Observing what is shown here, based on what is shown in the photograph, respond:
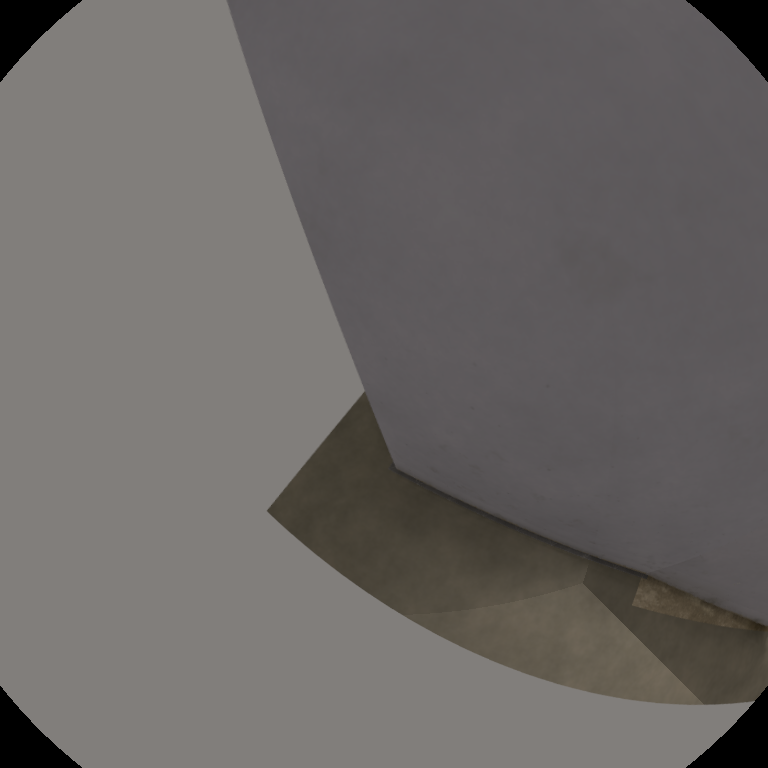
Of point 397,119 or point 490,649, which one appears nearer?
point 397,119

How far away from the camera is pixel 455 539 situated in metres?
1.476

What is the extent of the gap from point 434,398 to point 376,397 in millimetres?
330

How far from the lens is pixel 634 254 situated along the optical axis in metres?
0.324

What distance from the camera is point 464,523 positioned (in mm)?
1527

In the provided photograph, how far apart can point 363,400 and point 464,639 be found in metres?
1.807

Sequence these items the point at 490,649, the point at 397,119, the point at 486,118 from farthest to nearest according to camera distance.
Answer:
the point at 490,649, the point at 397,119, the point at 486,118

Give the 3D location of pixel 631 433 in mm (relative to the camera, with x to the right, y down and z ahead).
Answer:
(635, 127, 560)

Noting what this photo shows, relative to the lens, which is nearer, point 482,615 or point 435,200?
point 435,200

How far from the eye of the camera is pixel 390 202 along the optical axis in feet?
1.776

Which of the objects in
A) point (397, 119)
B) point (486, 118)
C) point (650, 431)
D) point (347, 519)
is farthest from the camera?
point (347, 519)

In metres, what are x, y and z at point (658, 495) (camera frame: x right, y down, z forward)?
(0.888, 0.361, 0.607)

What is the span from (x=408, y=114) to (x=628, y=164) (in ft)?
1.226

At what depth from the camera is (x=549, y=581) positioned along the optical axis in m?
1.167

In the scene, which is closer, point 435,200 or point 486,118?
point 486,118

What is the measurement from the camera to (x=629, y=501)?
2.353ft

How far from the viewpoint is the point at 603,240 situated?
348 millimetres

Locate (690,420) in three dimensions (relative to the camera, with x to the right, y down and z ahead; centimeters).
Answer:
(70.7, 8.4, 41.0)

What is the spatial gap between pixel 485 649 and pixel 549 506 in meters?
0.857

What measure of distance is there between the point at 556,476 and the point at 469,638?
3.347ft

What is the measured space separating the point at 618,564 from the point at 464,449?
1267mm

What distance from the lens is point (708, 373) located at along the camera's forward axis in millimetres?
326

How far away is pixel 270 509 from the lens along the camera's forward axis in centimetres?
181.8
